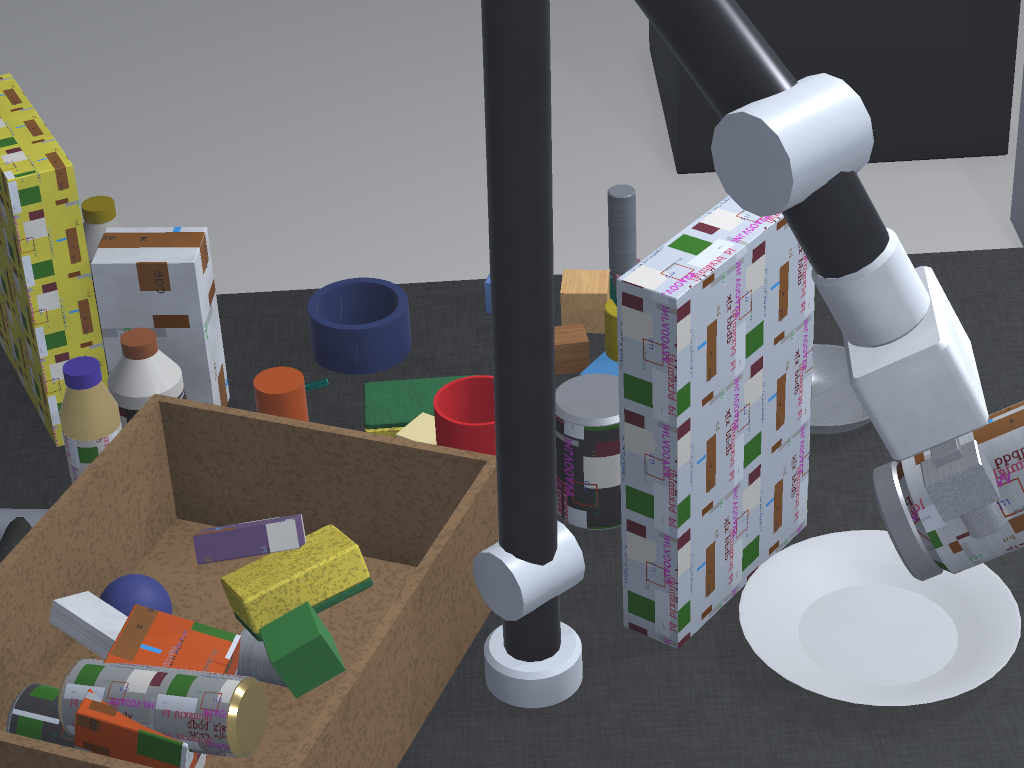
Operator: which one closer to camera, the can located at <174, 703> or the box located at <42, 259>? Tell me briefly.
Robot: Should be the can.
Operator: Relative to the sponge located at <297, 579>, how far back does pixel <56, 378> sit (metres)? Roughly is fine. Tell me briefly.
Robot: 0.3 meters behind.
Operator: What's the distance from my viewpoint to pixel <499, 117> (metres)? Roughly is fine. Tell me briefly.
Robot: 1.4 meters from the camera.
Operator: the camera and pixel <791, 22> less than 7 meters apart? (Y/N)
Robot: Y
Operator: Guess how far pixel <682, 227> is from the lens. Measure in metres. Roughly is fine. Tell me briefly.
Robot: Maybe 3.5 meters.
